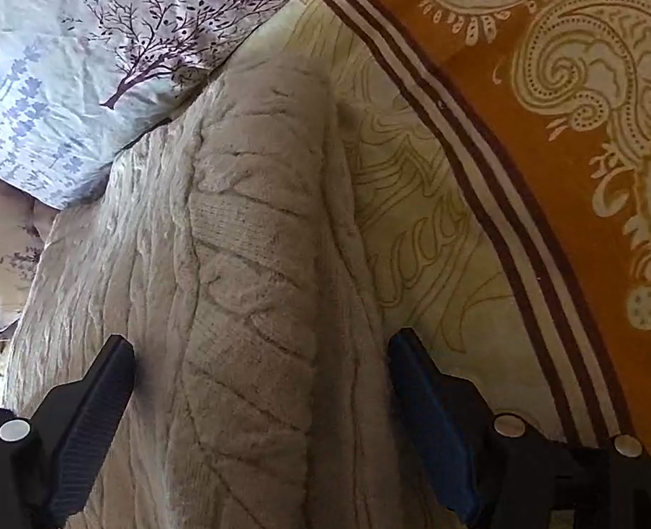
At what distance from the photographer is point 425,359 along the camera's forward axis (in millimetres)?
100

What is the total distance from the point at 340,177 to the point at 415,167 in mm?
24

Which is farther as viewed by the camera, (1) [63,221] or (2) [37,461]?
(1) [63,221]

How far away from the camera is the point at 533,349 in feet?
0.331

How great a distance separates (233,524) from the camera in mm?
76

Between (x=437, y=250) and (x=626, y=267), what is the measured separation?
0.054 metres

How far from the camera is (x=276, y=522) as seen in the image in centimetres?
7.8

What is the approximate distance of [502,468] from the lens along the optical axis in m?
0.072

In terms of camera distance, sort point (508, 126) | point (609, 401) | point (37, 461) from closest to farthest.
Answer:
point (37, 461)
point (609, 401)
point (508, 126)

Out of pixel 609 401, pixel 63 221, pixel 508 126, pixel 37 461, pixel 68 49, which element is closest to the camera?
pixel 37 461

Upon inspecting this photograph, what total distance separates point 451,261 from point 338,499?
68mm

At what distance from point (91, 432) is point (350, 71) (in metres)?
0.149

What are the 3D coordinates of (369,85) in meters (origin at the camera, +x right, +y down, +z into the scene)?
(0.018, -0.064, 0.153)

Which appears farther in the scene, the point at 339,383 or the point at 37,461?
the point at 339,383

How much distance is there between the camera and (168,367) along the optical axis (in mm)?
99

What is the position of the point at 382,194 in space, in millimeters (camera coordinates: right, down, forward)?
(18, -21, 137)

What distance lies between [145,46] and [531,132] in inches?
6.44

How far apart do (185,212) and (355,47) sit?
0.096 m

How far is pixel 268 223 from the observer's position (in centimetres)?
10.6

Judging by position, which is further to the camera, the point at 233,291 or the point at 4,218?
the point at 4,218

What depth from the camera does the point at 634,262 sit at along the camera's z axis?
89mm

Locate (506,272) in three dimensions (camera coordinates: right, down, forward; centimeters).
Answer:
(4.8, 0.3, 11.0)

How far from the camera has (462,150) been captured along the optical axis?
0.125m
